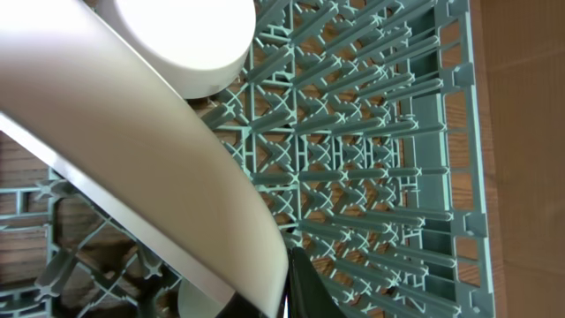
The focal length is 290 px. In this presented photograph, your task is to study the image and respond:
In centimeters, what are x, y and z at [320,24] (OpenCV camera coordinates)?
(4.0, -13.5, 28.9)

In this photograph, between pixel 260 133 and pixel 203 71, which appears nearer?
pixel 203 71

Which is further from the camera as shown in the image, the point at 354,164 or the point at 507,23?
the point at 507,23

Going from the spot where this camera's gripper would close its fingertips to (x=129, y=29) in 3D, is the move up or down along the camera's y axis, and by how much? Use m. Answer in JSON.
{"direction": "up", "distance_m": 0.115}

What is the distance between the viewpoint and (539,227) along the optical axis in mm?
504

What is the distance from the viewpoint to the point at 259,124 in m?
0.280

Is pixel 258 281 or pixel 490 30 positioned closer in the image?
pixel 258 281

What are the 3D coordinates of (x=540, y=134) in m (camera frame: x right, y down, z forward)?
(0.461, -0.041, 0.502)

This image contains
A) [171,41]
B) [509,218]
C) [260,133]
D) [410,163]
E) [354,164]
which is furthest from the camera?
[509,218]

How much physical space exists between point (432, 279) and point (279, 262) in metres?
0.412

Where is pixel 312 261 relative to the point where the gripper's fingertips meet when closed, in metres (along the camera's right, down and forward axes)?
(0.039, 0.087, 0.242)

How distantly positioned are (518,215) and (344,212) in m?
0.407

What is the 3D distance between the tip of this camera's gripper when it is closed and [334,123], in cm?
18.4

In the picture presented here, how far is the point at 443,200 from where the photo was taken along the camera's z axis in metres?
0.380

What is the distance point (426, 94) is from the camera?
404 millimetres

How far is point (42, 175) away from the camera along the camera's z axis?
0.219m

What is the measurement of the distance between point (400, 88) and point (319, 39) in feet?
0.457

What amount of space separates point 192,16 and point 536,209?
635 mm

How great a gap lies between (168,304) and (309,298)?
0.235m

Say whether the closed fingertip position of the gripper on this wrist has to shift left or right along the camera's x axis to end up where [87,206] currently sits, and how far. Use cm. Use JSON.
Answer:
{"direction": "left", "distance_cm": 15.5}

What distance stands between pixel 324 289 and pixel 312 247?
27.2 cm

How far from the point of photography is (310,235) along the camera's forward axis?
0.320 meters

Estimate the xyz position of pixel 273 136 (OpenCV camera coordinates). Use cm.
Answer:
(-0.8, -2.3, 31.4)

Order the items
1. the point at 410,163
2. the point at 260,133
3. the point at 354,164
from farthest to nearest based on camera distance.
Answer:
the point at 410,163 → the point at 354,164 → the point at 260,133

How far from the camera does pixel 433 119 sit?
39.2 cm

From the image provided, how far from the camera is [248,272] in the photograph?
0.065 metres

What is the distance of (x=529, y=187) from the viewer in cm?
51.6
